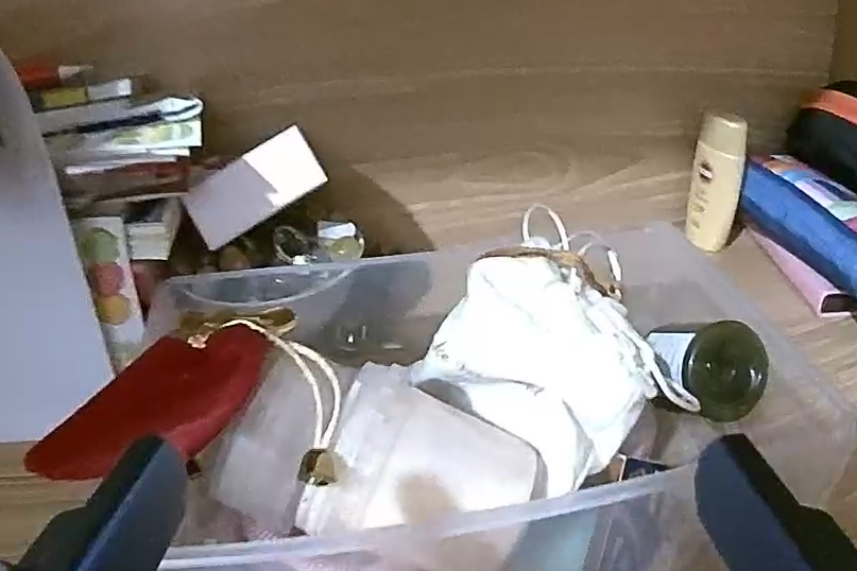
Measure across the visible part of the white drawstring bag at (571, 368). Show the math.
Physical size ~ 8.0 cm
Endpoints: (467, 277), (634, 423)
Apparent size = sqrt((634 - 467)**2 + (423 - 277)**2) = 222 px
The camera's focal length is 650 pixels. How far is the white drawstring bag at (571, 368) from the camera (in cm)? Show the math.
Distance = focal length * physical size / apparent size = 650 * 8.0 / 222 = 23.4 cm
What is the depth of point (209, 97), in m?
0.36
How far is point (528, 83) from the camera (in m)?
0.42
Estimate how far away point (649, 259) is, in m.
0.34
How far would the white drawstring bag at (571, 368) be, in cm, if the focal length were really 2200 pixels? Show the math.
Distance = focal length * physical size / apparent size = 2200 * 8.0 / 222 = 79.3 cm
